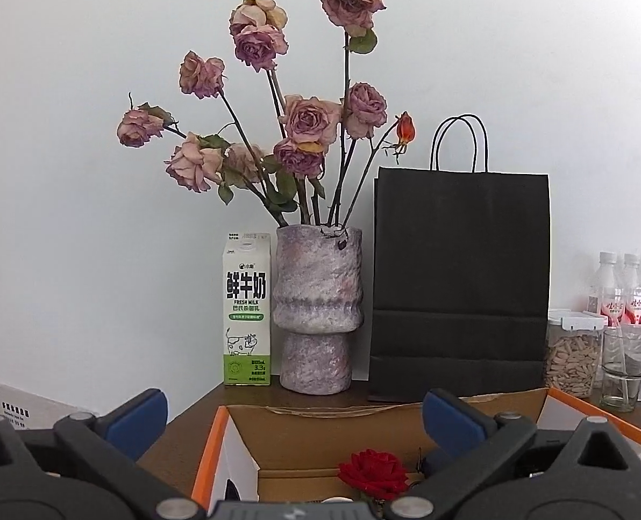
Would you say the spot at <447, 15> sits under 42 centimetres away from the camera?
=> no
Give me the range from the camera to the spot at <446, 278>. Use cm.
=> 53.2 centimetres
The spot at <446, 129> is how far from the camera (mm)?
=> 617 millimetres
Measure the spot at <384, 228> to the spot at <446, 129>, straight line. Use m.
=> 0.221 metres
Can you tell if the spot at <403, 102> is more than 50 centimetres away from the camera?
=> yes
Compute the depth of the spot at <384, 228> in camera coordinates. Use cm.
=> 54.8 centimetres
